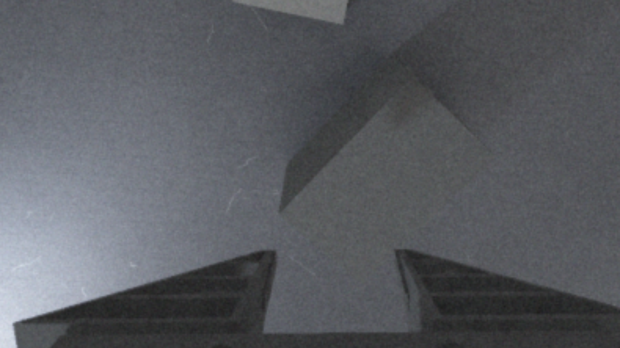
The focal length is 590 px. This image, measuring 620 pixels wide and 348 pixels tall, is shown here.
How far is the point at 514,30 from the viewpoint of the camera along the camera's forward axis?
202 millimetres

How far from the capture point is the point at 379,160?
16.9 cm

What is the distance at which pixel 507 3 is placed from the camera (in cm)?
19.9

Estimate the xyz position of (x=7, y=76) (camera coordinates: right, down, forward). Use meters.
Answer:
(-0.105, -0.034, 0.211)

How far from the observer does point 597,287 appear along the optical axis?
23.5cm

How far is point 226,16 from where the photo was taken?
20.3 cm

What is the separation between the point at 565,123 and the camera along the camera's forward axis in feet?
0.698

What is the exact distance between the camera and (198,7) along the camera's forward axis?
0.202 meters

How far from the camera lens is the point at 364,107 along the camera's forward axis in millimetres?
181

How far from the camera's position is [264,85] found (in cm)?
21.0

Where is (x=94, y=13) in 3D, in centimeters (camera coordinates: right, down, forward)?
(-7.2, -5.4, 20.3)
